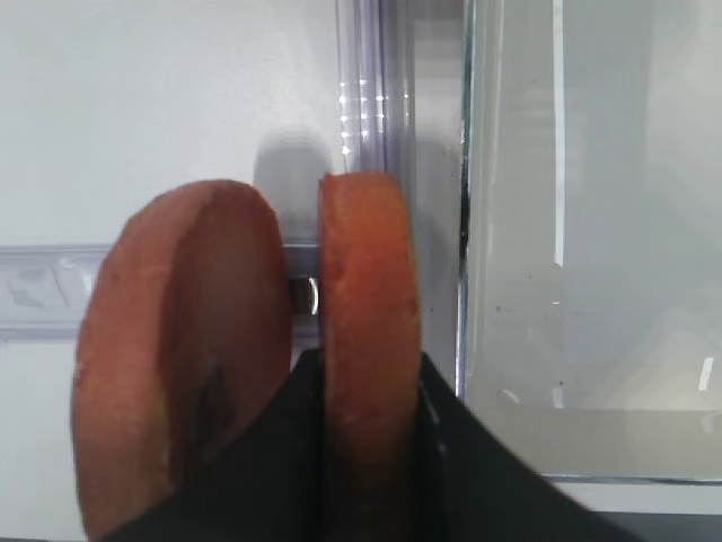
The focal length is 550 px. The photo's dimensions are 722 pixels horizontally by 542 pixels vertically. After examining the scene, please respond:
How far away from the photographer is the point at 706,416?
0.185m

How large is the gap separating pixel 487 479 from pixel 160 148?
14.2cm

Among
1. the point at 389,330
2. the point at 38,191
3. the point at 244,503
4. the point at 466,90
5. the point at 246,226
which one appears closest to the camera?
the point at 244,503

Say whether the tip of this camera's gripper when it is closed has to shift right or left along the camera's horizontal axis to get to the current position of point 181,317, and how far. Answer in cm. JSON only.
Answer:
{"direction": "left", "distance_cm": 3.2}

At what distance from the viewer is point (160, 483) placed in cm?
9.0

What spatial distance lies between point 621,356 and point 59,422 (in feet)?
0.664

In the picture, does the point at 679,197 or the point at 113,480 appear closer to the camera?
the point at 113,480

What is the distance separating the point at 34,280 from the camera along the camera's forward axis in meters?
0.191

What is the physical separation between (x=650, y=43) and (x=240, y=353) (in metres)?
0.135

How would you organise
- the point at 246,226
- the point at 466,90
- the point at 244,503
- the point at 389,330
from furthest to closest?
the point at 466,90, the point at 246,226, the point at 389,330, the point at 244,503

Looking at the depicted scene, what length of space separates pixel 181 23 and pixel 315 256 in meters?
0.080

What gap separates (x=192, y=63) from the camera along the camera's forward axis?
0.165m

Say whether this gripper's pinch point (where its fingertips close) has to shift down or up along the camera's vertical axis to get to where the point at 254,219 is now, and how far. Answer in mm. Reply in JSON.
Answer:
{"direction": "up", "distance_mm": 35}

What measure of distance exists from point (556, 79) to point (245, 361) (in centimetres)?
11.4

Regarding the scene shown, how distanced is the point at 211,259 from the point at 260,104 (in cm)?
7.3

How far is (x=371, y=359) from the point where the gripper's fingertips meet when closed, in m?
0.038

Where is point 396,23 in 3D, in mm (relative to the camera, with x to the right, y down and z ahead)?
(10, -63, 156)

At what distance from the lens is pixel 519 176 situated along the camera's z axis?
16.7 cm

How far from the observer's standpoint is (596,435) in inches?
7.25

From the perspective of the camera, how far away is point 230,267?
12.0cm

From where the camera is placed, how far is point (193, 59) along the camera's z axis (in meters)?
0.164

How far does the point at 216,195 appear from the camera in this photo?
117 millimetres

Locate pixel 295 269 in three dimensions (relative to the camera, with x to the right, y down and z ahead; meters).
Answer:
(-0.022, 0.008, 0.180)

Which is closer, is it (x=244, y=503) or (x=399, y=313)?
(x=244, y=503)

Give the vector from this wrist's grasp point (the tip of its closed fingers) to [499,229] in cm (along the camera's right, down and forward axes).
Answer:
(4.2, -3.3, 5.1)

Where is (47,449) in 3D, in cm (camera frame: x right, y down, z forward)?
(-12.0, 7.8, 21.3)
